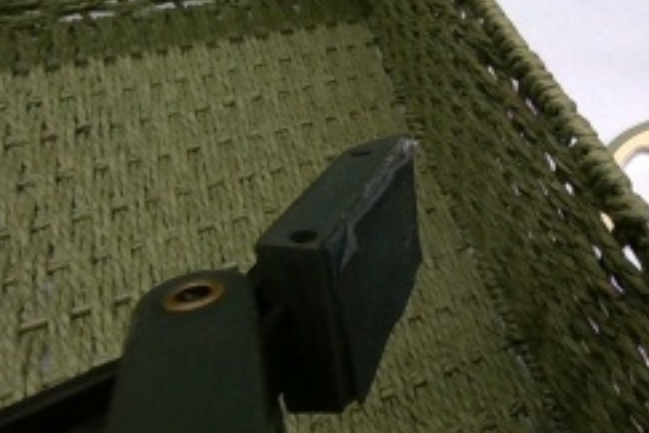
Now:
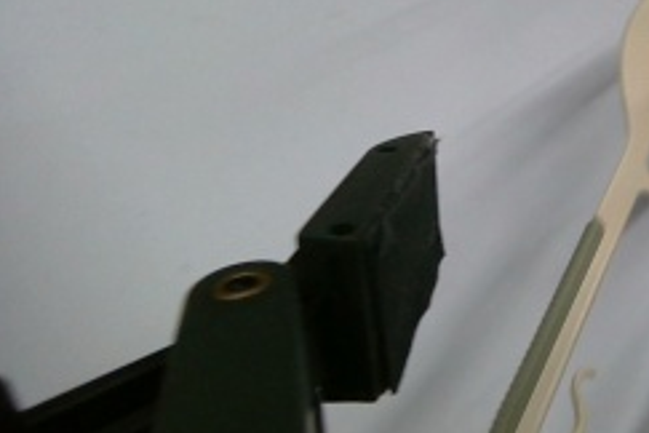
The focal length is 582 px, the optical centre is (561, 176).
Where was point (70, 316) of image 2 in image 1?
hidden
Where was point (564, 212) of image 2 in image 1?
out of view
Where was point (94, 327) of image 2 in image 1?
hidden
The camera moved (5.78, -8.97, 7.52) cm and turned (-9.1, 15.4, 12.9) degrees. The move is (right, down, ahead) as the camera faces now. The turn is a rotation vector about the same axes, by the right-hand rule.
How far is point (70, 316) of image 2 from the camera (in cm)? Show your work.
In image 1: hidden, so can't triangulate
Depth ≈ 19.8 cm
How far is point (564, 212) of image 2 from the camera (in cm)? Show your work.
In image 1: out of view, so can't triangulate
Depth ≈ 26.6 cm
